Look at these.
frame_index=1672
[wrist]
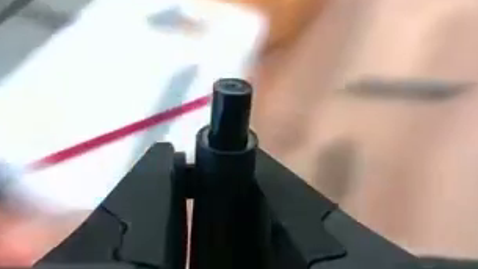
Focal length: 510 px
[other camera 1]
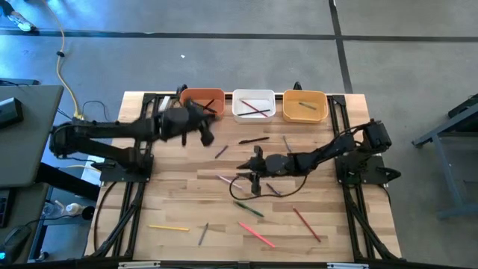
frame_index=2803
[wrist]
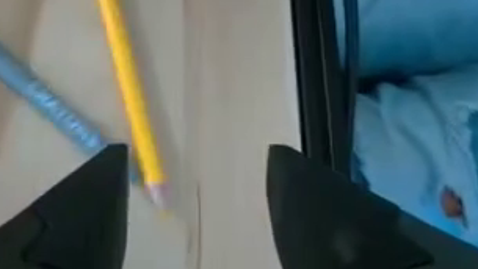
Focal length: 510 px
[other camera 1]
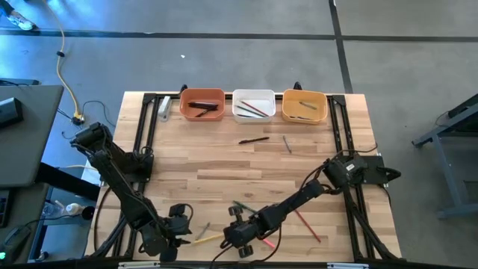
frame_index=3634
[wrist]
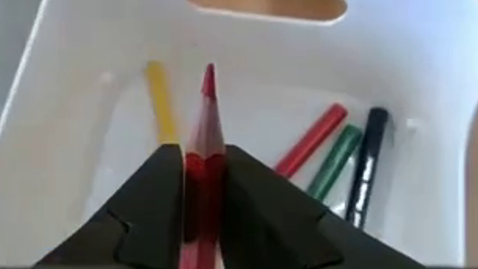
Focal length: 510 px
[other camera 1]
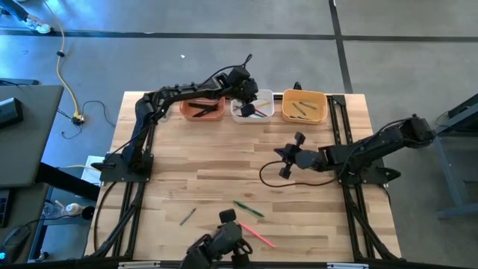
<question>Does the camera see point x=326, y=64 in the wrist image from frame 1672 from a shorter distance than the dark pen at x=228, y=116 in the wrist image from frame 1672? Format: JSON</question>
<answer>{"result": false}</answer>
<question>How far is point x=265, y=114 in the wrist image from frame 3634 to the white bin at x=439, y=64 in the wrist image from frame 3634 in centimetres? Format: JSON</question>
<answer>{"result_cm": 7.8}</answer>
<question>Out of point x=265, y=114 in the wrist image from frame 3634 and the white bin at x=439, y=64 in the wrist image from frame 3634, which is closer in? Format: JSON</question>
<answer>{"result": "white bin at x=439, y=64 in the wrist image from frame 3634"}</answer>
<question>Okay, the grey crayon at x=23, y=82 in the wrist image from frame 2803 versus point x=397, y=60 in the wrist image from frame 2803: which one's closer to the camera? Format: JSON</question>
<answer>{"result": "grey crayon at x=23, y=82 in the wrist image from frame 2803"}</answer>
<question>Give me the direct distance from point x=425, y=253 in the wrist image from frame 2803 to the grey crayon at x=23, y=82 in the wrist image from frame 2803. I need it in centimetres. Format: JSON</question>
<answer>{"result_cm": 15.2}</answer>
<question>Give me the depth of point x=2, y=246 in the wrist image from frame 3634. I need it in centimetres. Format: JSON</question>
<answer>{"result_cm": 15.7}</answer>
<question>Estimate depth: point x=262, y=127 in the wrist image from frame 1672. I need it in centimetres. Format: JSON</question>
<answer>{"result_cm": 42.8}</answer>
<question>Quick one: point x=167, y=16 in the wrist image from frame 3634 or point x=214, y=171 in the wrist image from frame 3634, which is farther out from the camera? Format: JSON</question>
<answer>{"result": "point x=167, y=16 in the wrist image from frame 3634"}</answer>
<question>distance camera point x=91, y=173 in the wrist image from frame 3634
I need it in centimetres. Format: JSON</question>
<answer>{"result_cm": 21.9}</answer>
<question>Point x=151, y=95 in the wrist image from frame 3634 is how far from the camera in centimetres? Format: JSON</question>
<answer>{"result_cm": 23.0}</answer>
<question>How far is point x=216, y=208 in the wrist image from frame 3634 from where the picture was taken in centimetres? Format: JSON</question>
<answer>{"result_cm": 9.6}</answer>
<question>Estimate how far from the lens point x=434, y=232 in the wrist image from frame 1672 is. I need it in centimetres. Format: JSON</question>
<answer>{"result_cm": 36.8}</answer>
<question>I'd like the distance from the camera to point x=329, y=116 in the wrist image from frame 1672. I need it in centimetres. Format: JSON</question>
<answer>{"result_cm": 43.6}</answer>
